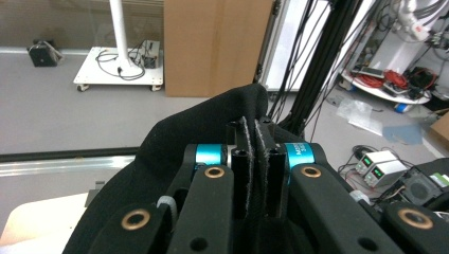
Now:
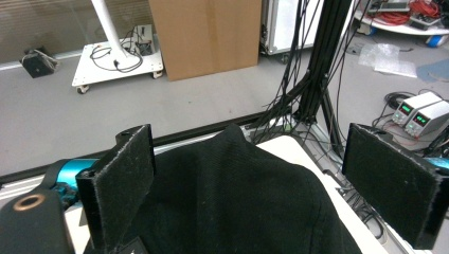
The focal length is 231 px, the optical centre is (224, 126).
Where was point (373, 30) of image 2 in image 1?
[353, 87]
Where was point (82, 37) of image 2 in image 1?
[91, 38]
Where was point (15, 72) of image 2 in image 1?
[18, 57]
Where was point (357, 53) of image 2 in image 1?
[336, 104]
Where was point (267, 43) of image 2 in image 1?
[260, 81]
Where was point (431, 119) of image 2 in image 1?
[385, 173]
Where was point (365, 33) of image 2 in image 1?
[346, 88]
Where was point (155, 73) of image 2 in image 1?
[154, 86]
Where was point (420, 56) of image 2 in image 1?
[388, 118]
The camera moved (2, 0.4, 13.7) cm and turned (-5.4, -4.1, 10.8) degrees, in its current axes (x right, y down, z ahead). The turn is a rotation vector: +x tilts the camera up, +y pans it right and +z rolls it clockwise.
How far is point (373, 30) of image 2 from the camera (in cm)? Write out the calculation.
Match in image 1: (353, 87)
Lens distortion: small
Without the rotation = (353, 87) rotated by (5.4, 4.1, -10.8) degrees = (367, 35)
Parallax in x = 367 − 373 = -6 px, too small to triangulate
Estimated depth ≈ 224.0 cm
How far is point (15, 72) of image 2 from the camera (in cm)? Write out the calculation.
Match in image 1: (18, 57)
Lens distortion: small
Without the rotation = (18, 57) rotated by (5.4, 4.1, -10.8) degrees = (31, 75)
Parallax in x = 31 − 15 = 16 px
Pixels from centre = 31 − 224 = -193 px
Depth = (focal length × move right − pixels from centre × move ahead) / parallax = (231 × 2 − (-193) × 13.7) / 16 = (462 − (-2644.1)) / 16 = 3106.1 / 16 = 194.1 cm
